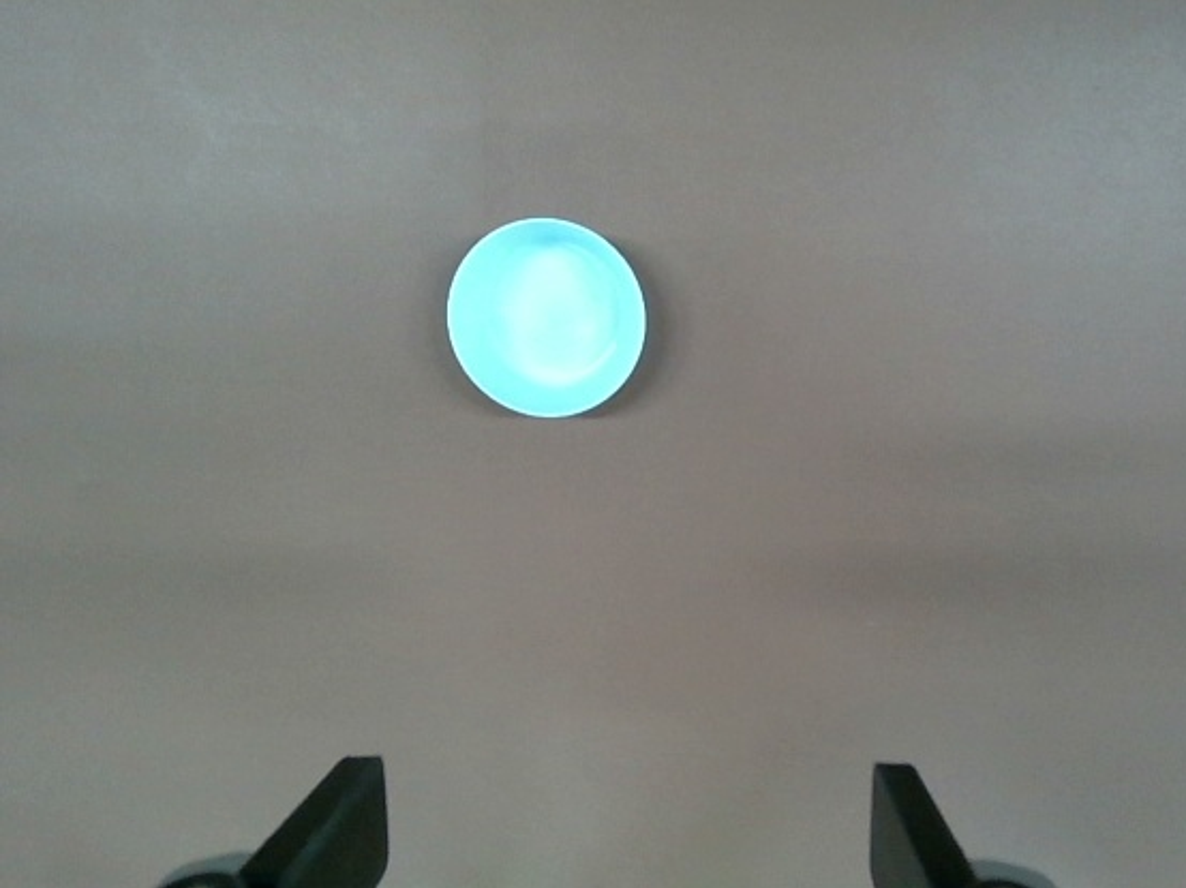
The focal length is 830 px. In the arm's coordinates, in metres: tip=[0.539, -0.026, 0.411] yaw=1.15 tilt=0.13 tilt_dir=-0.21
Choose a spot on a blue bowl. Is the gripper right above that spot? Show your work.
Blue bowl: pixel (544, 304)
Going straight down, the gripper lands at: (651, 420)
Error right in the image ≈ -0.068 m
Error up in the image ≈ 0.078 m
Image right, in the arm's axes = (cos(yaw), sin(yaw)) = (cos(1.15), sin(1.15)) = (0.408, 0.913)
Image up, in the arm's axes = (-sin(yaw), cos(yaw)) = (-0.913, 0.408)
Move = error right × image right + error up × image up = -0.068 × (0.408, 0.913) + 0.078 × (-0.913, 0.408) = (-0.099, -0.030) m
New position = tip + move = (0.539, -0.026) + (-0.099, -0.030) = (0.440, -0.056) m
Length of the move = √((-0.099)² + (-0.030)²) = 0.103 m
Lined up (within 0.02 m)? 0.103 ≥ 0.02, so no
